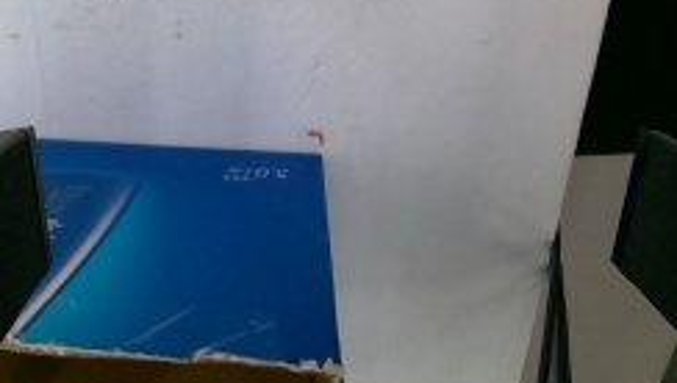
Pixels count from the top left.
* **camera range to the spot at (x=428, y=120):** 34 cm
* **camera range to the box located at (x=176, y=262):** 24 cm
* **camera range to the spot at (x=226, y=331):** 20 cm
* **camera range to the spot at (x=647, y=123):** 42 cm
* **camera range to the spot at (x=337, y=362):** 20 cm
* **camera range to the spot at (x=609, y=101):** 42 cm
